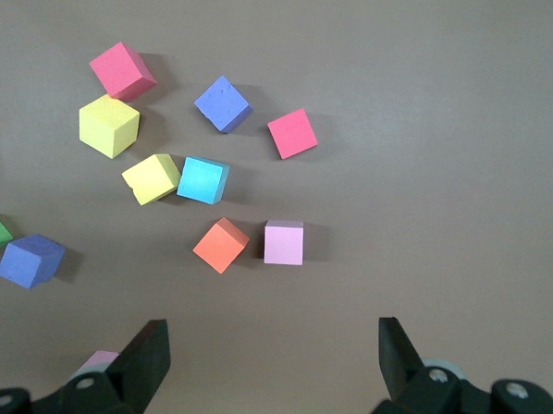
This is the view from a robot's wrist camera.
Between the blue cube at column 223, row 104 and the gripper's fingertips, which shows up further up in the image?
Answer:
the blue cube at column 223, row 104
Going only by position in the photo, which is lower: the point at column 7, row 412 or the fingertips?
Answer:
the point at column 7, row 412
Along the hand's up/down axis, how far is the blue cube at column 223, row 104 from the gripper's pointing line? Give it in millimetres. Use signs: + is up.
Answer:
148
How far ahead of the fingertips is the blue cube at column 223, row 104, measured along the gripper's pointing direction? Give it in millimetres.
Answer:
392
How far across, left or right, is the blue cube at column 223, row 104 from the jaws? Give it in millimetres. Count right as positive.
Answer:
-97
